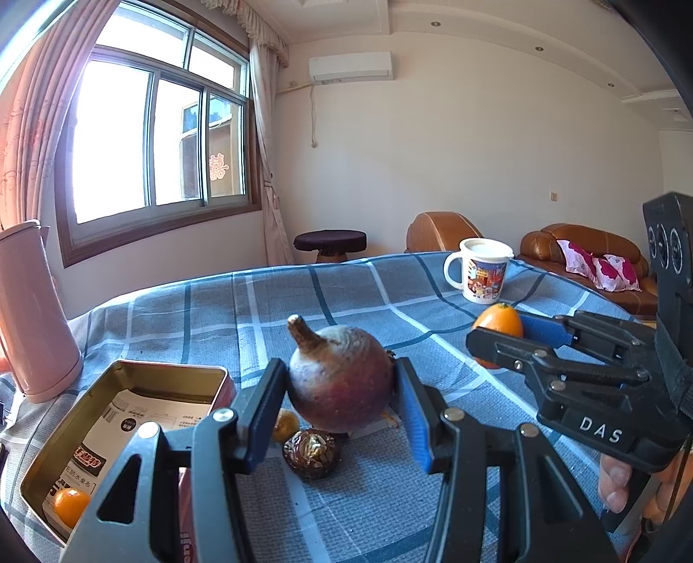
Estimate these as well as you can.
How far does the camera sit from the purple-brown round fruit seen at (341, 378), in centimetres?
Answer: About 9.8 cm.
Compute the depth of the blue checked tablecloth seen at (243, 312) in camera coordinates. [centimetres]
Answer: I'd estimate 37.0 cm.
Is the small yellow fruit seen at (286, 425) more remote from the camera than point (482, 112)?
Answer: No.
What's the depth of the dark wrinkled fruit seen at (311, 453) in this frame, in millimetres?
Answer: Maybe 156 mm.
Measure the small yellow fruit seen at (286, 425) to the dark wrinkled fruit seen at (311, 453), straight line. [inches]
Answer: Roughly 1.4 in in a straight line.
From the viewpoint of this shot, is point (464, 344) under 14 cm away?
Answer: No.
